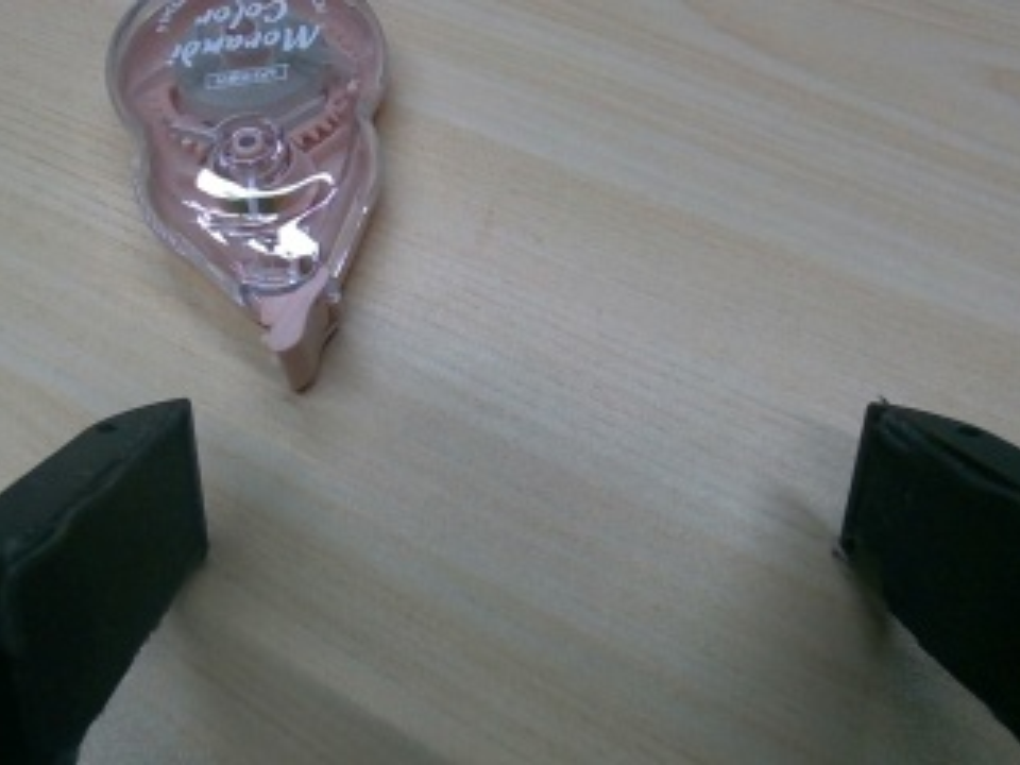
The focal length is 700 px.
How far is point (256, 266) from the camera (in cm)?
10.7
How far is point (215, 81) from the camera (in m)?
0.120
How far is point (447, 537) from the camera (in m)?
0.100
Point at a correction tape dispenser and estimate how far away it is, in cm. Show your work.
Pixel: (250, 78)
Endpoints: (138, 194), (374, 194)
Apparent size = 374 - 138 = 236 px
Actual size ≈ 3.9 cm
Depth = focal length * actual size / apparent size = 700 * 3.9 / 236 = 11.6 cm
